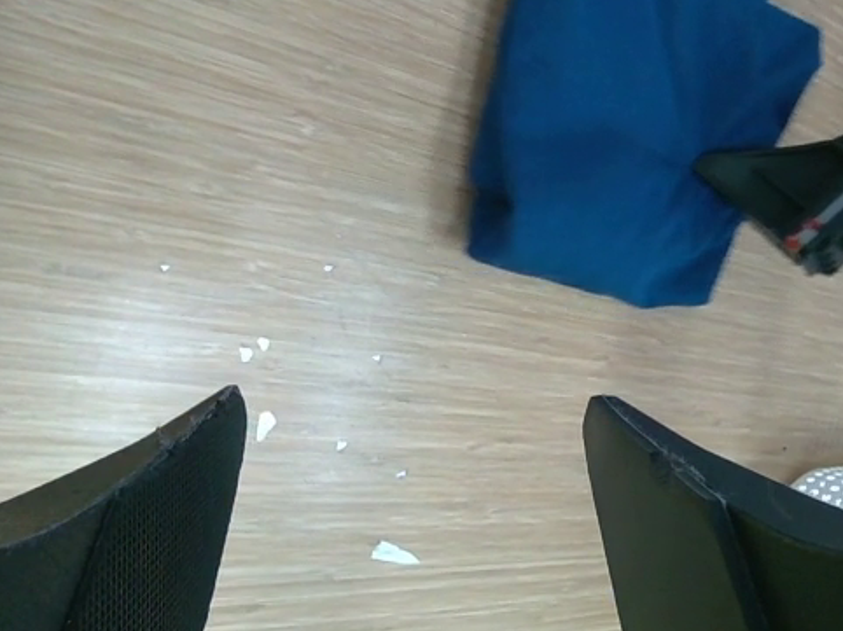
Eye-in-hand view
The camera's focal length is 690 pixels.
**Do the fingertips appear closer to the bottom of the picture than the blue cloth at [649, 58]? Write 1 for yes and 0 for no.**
1

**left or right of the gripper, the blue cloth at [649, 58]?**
right

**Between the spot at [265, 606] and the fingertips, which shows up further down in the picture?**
the spot at [265, 606]

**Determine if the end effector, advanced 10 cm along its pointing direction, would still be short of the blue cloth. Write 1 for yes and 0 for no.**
1

